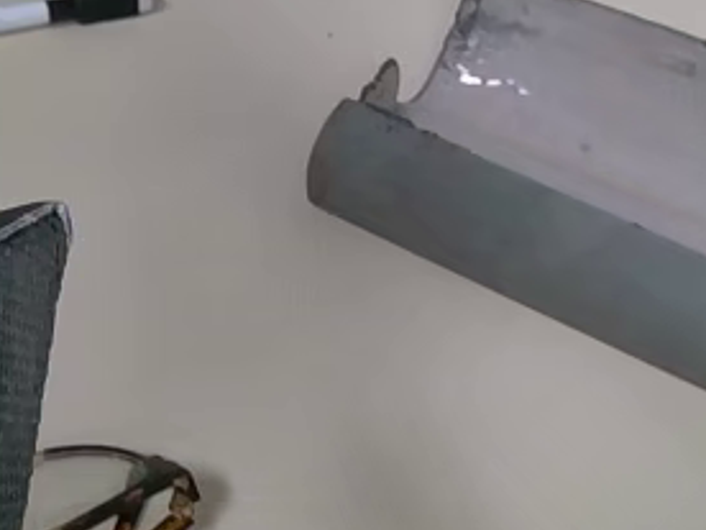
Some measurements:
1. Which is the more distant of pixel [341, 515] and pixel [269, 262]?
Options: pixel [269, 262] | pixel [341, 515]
pixel [269, 262]
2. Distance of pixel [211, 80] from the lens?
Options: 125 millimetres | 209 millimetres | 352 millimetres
352 millimetres
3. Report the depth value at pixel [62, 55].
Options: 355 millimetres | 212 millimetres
355 millimetres
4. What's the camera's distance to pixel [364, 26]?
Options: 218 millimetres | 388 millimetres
388 millimetres
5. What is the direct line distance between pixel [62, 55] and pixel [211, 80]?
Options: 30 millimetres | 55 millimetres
55 millimetres
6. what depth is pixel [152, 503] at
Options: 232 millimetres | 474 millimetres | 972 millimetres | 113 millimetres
232 millimetres
